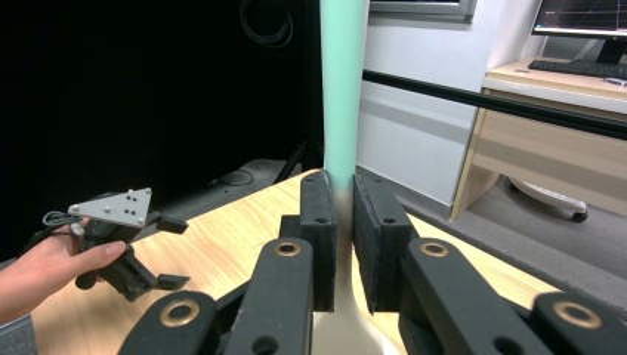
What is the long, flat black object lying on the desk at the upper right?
It is a computer keyboard.
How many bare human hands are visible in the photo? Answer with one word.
One
From where this photo was taken, how far away is the teal handle at (342,89)? [cm] Roughly is fine. Number only.
8
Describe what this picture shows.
A black gripper holds a utensil with a mint-green handle and a pale lower end over a light wooden table, while a person holds another black gripper at the left.
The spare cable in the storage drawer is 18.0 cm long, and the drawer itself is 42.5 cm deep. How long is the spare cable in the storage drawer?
The spare cable is 18.0 cm long.
